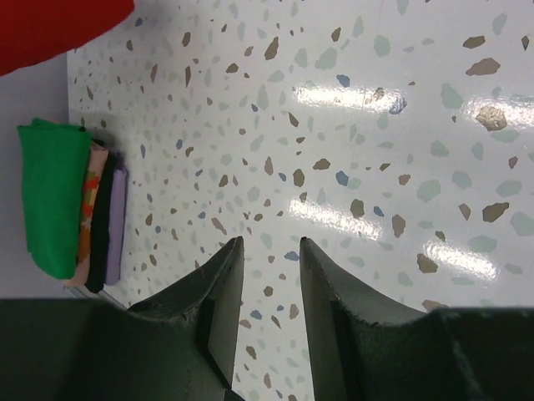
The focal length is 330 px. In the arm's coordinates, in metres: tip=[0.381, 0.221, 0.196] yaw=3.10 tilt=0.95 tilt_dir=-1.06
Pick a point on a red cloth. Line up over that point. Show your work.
Red cloth: at (39, 29)
Spot straight below the gripper: (392, 206)
Offset right in the image ≈ -0.267 m
Offset up in the image ≈ 0.160 m
Image right, in the arm's axes = (cos(yaw), sin(yaw)) = (cos(3.10), sin(3.10)) = (-0.999, 0.042)
Image up, in the arm's axes = (-sin(yaw), cos(yaw)) = (-0.042, -0.999)
Move = offset right × image right + offset up × image up = -0.267 × (-0.999, 0.042) + 0.160 × (-0.042, -0.999) = (0.260, -0.171) m
Goal = tip + move = (0.381, 0.221) + (0.260, -0.171) = (0.641, 0.050) m
Length of the move = √(0.260² + (-0.171)²) = 0.311 m
Lined up already (within 0.02 m)? 0.311 ≥ 0.02, so no
